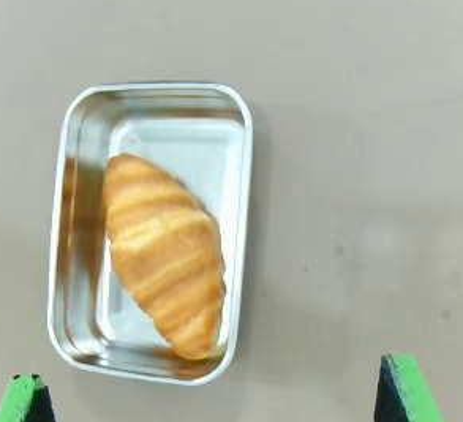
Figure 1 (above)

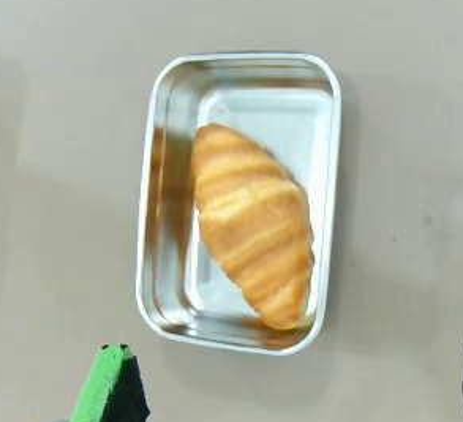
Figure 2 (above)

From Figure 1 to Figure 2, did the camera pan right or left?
Left

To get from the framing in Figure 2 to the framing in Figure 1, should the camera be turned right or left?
Right

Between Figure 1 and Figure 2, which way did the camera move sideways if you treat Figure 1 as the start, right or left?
Left

